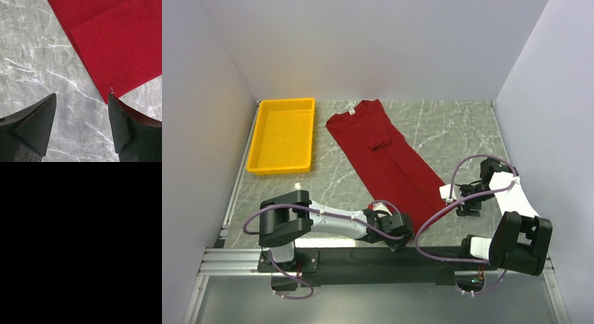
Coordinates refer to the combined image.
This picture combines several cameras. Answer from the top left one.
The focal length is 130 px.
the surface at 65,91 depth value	19.5cm.
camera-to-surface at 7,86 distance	19.1cm.
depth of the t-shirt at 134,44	16.6cm.
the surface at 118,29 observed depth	16.0cm.
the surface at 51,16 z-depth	15.7cm.
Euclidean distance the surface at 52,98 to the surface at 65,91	5.9cm.
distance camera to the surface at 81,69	18.3cm.
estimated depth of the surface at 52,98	13.6cm.
